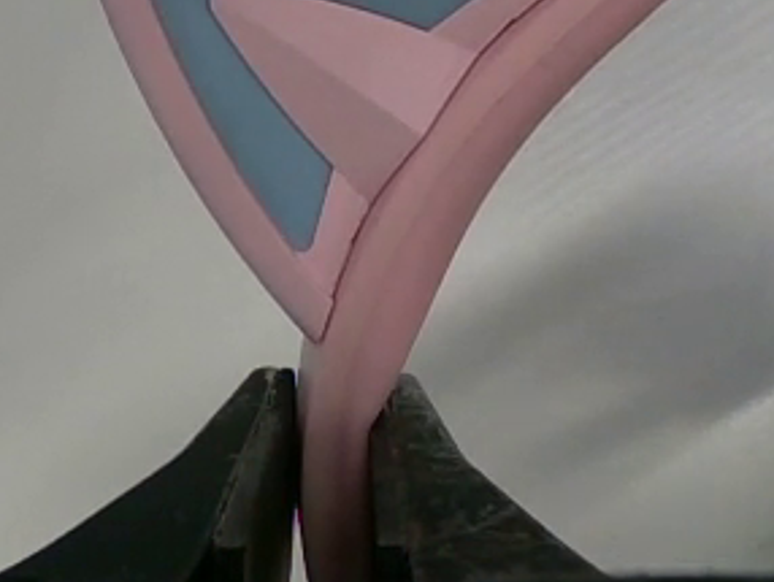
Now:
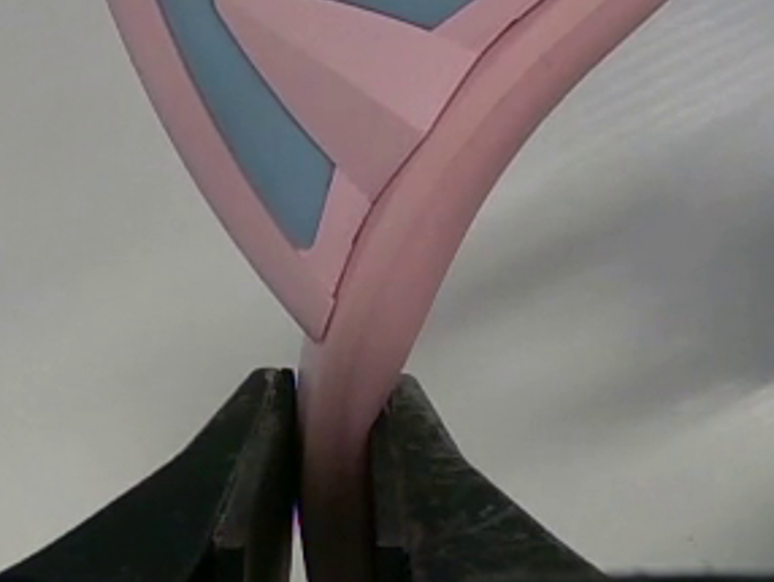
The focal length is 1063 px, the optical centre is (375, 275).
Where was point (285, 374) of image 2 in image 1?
on the gripper
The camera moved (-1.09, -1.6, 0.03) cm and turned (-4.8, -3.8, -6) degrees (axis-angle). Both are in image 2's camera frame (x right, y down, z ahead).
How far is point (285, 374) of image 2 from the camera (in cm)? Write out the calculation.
In image 1: it moves with the camera, so can't triangulate
Estimated depth ≈ 14.5 cm
